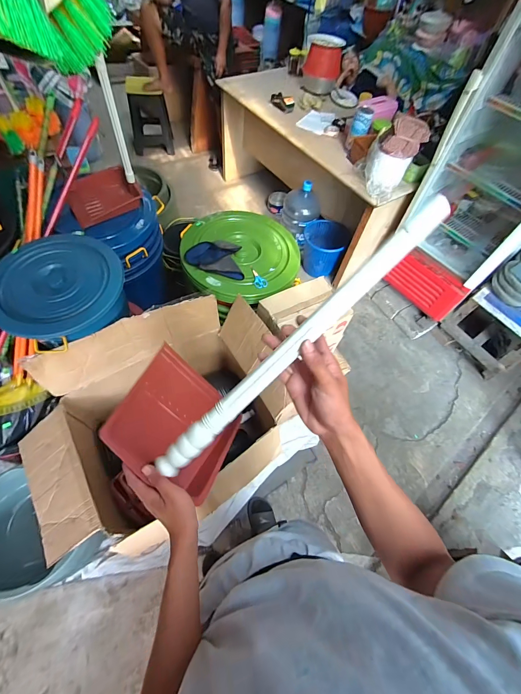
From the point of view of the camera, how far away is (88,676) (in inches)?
40.89

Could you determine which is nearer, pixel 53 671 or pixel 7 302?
pixel 7 302

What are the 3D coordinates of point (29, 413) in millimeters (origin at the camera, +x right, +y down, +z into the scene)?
(-851, 247, 1088)

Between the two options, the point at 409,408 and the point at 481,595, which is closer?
the point at 481,595

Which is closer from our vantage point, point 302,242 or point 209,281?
point 209,281

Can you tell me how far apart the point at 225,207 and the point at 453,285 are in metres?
1.703

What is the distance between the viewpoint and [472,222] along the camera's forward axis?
58.79 inches

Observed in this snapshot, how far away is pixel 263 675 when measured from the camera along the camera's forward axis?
0.823 feet

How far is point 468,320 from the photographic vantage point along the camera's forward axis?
179.6 centimetres

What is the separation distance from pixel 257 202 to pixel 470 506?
242.6cm

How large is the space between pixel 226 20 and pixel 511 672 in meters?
2.919

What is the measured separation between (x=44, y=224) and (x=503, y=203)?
1895 millimetres

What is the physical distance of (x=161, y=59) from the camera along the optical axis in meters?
2.051

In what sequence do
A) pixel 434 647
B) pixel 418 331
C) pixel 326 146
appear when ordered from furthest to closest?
pixel 418 331
pixel 326 146
pixel 434 647

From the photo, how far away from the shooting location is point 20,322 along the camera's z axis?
86.5 centimetres

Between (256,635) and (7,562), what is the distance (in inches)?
45.83

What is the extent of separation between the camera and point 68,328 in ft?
2.978

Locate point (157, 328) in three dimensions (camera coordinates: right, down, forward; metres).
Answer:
(-0.369, -0.068, 1.054)

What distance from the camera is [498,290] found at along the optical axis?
152.5cm

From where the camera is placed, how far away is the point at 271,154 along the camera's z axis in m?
2.209

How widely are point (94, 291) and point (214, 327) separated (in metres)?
0.442

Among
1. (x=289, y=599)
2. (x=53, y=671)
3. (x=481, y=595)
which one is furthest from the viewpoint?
(x=53, y=671)

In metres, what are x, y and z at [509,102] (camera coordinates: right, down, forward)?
(0.966, -0.949, 1.147)
